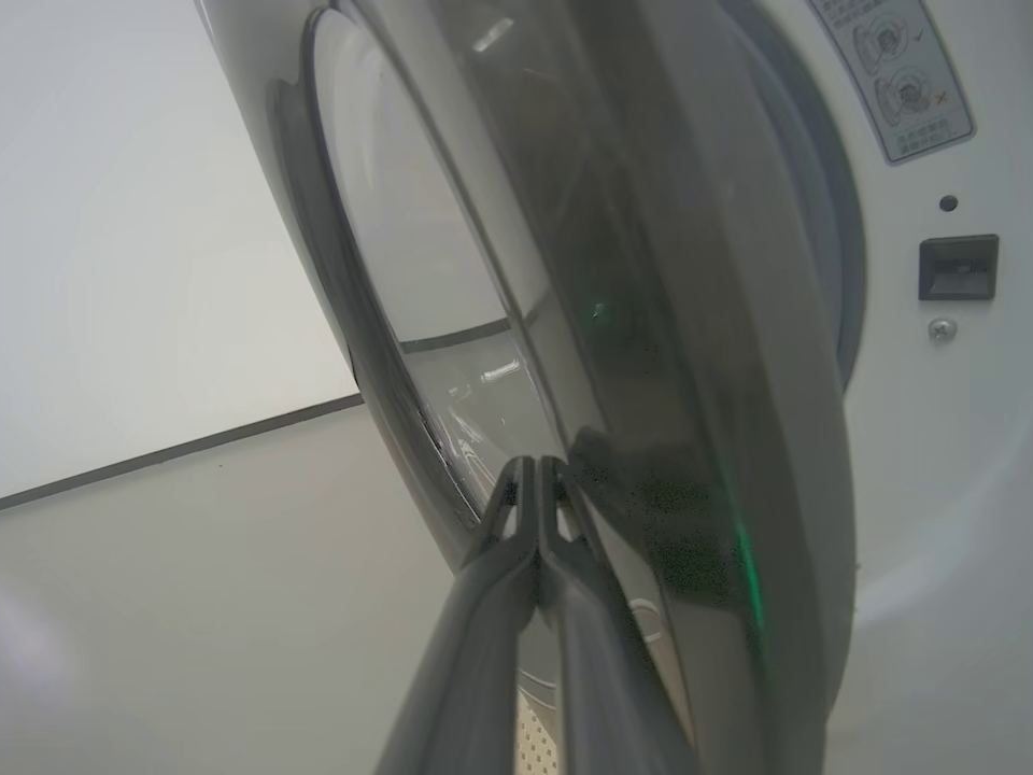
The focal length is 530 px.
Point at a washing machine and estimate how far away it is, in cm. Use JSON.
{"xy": [1017, 432], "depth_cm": 18.6}
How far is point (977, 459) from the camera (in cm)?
20.2
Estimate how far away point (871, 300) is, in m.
0.205
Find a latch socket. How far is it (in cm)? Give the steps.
Pixel: (958, 267)
Edges: (957, 300), (959, 237)
Span in the image = √((959 - 957)² + (300 - 237)²) = 63 px
Real span ≈ 2.2 cm
Distance from the camera = focal length · real span / span in the image = 530 · 2.2 / 63 = 18.5 cm
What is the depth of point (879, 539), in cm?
25.0
